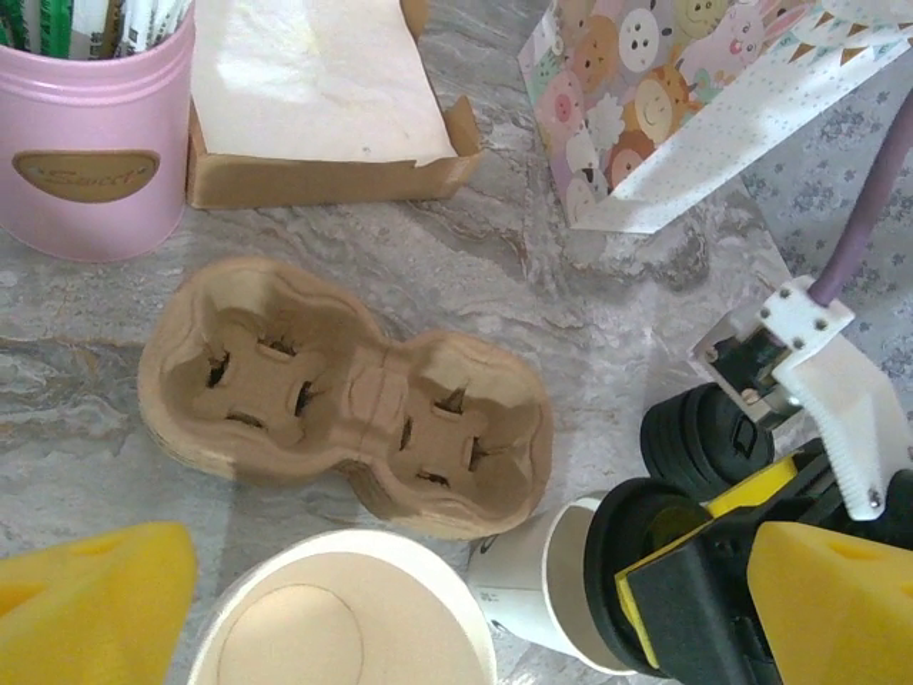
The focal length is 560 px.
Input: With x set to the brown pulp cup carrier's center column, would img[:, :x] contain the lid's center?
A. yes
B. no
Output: B.
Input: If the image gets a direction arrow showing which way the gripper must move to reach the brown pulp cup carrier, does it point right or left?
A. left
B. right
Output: A.
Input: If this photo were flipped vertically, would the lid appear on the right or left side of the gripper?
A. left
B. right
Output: B.
